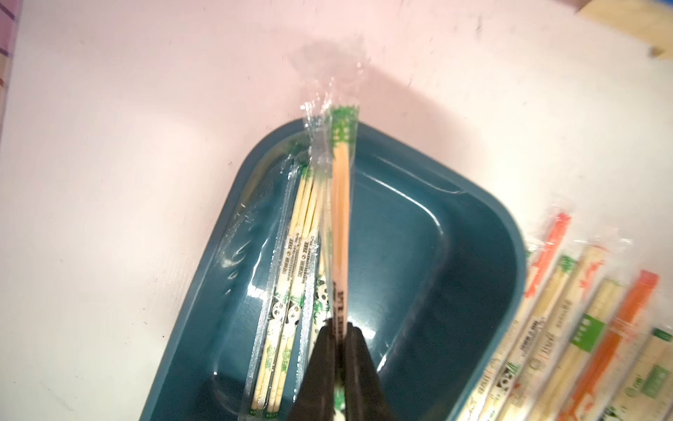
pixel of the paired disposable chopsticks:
(341, 219)
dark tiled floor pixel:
not visible
